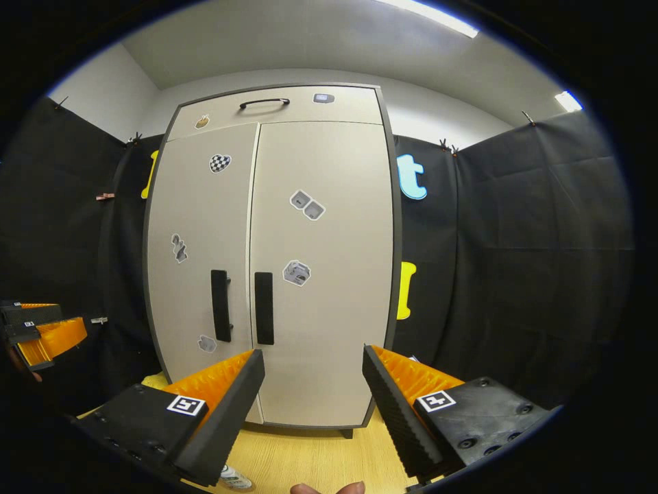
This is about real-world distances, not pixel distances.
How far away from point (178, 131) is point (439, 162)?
1300 mm

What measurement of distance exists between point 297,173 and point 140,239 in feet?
3.11

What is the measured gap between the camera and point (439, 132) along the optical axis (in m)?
1.18

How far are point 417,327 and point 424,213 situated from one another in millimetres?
696

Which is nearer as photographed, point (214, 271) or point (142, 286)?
point (214, 271)

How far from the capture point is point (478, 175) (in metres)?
0.95

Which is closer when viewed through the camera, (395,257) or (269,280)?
(269,280)

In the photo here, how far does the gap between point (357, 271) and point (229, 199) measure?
264 millimetres

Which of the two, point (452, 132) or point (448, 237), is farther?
point (452, 132)

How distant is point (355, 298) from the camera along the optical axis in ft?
1.20

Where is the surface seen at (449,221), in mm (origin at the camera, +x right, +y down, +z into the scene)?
(687, -162, 1103)

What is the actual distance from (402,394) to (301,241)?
0.31 meters

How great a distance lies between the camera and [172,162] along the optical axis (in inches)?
13.50

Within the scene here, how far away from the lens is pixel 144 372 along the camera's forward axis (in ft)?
2.25

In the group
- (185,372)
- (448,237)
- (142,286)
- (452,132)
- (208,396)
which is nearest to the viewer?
(208,396)

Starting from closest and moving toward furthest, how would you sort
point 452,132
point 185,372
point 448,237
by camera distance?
point 185,372
point 448,237
point 452,132

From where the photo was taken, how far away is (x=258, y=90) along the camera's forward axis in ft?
1.24

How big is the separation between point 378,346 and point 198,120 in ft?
2.20

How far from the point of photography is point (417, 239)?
1.07m

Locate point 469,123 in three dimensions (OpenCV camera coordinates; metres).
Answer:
(1.340, -1.290, 1.406)

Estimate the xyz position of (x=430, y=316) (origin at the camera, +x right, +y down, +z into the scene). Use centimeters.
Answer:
(57.4, 43.2, 108.2)

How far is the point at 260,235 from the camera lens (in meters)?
0.35

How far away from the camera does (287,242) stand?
355mm
